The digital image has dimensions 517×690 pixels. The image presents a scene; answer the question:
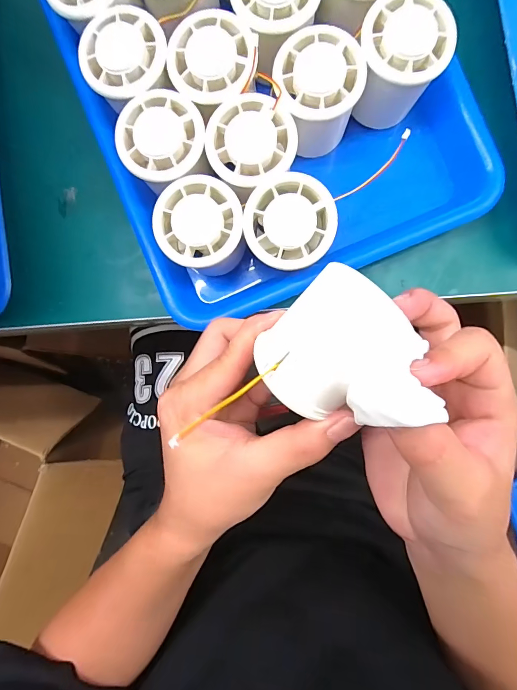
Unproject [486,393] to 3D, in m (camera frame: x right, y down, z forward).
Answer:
(0.109, 0.023, 0.173)

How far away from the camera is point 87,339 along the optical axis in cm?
67.2

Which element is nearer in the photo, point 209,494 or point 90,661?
point 209,494

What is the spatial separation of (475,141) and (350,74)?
10.0cm

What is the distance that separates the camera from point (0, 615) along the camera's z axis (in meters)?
0.594

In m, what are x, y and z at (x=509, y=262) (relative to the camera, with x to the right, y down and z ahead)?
(0.191, -0.062, 0.276)

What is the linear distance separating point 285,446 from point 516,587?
0.154 metres

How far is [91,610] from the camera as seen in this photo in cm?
26.0

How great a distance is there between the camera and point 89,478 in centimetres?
67.3

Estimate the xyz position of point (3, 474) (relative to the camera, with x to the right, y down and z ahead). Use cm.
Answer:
(-73.1, 37.0, 104.2)

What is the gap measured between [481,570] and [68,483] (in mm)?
655

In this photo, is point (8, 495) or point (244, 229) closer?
point (244, 229)

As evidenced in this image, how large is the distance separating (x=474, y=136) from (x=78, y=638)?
17.78 inches

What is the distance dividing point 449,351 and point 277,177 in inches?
5.67

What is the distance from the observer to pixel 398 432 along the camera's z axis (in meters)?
0.154

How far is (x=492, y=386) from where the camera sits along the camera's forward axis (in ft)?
0.565

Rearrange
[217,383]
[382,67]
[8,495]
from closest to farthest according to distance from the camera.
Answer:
1. [217,383]
2. [382,67]
3. [8,495]

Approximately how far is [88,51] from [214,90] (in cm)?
8.7

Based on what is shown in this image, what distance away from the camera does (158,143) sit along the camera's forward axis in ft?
0.760

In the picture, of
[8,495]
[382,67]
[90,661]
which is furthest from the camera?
[8,495]

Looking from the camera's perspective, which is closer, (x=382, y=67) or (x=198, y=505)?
(x=198, y=505)

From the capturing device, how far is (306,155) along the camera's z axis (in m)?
0.271

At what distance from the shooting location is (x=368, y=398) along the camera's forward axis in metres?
0.146
